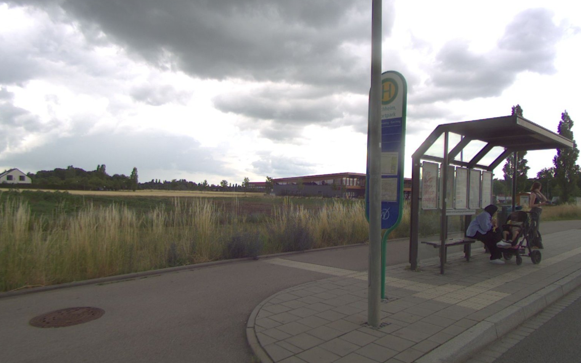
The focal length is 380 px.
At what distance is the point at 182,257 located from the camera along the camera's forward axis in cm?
766

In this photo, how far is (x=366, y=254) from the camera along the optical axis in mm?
8778

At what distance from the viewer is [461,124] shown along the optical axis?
21.9 feet

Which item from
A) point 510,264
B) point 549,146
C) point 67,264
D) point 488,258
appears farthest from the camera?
point 549,146

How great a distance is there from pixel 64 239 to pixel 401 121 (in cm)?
574

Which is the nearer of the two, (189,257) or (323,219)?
(189,257)

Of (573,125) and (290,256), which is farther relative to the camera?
(573,125)

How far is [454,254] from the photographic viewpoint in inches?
354

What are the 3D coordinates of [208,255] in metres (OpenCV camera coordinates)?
(-1.81, 1.58, 8.17)

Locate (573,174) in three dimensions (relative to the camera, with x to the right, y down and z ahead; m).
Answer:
(44.72, -0.99, 63.22)

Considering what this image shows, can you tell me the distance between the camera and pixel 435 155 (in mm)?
7736

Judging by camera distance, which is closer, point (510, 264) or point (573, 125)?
point (510, 264)

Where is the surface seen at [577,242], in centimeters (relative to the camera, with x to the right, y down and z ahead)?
(846, 176, 1173)

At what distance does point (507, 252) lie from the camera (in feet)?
28.0

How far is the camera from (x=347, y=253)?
351 inches

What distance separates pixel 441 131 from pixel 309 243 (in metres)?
4.16

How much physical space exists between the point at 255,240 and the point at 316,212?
2.64 m

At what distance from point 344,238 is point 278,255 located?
286 cm

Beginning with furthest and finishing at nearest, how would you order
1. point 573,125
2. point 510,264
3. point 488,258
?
1. point 573,125
2. point 488,258
3. point 510,264

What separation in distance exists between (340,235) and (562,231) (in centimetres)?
1031

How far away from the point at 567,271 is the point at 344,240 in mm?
5082

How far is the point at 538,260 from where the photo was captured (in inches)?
318

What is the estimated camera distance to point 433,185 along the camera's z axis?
294 inches
